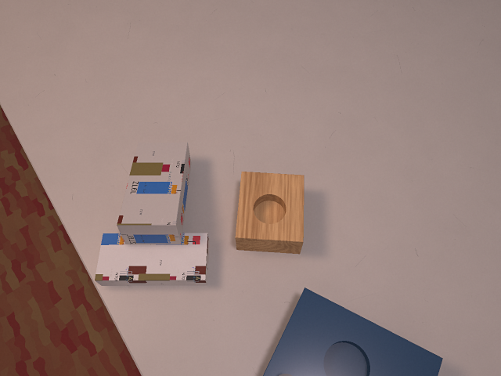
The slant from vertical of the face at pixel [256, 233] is 90 degrees.
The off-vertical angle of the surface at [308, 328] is 90 degrees.
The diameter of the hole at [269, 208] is 38 mm.
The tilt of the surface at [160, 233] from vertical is 12 degrees.
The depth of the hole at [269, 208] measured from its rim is 17 mm.
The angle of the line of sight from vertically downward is 28 degrees.
